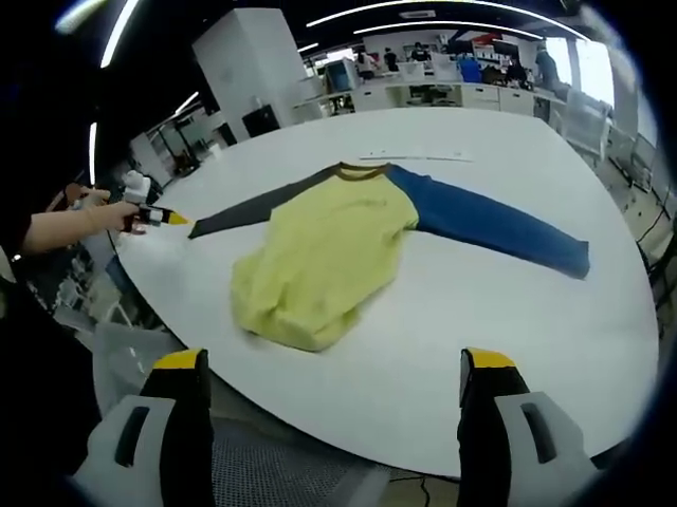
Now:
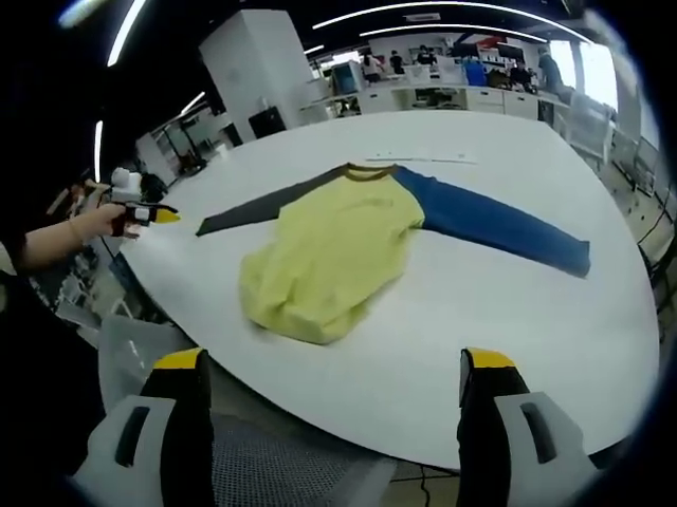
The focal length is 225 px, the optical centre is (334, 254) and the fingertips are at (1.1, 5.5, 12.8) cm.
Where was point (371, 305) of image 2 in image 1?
[364, 311]
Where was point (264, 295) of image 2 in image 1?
[255, 300]
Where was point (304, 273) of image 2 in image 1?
[295, 277]
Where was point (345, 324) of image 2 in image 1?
[337, 330]
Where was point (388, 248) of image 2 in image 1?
[381, 250]
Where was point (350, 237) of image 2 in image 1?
[342, 239]
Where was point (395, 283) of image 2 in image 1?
[388, 288]
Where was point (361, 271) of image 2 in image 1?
[353, 276]
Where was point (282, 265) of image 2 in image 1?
[273, 269]
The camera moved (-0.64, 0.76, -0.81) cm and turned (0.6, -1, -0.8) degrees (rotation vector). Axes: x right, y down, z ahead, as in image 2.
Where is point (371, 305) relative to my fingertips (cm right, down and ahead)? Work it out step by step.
In image 1: (364, 311)
Lens distortion: small
Corrected for the turn = (364, 311) rotated by (-0.6, 1, 0.8) degrees = (367, 314)
Parallax in y = 314 - 305 = 9 px, too small to triangulate
Depth ~ 27.0 cm
Right of the camera ~ 4.7 cm
Down from the camera ~ 6.3 cm
From the fingertips = (right, down, depth) - fingertips = (4.7, 6.3, 27.0) - (1.1, 5.5, 12.8) = (3.6, 0.8, 14.2) cm
Between the fingers? no
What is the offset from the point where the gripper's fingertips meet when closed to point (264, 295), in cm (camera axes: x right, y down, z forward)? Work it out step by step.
In image 1: (255, 300)
Lens distortion: small
Corrected for the turn = (255, 300) rotated by (-0.6, 1, 0.8) degrees = (259, 301)
Parallax in y = 301 - 295 = 6 px, too small to triangulate
Depth ~ 28.3 cm
Right of the camera ~ -9.1 cm
Down from the camera ~ 5.4 cm
From the fingertips = (right, down, depth) - fingertips = (-9.1, 5.4, 28.3) - (1.1, 5.5, 12.8) = (-10.2, -0.1, 15.5) cm
Between the fingers? no
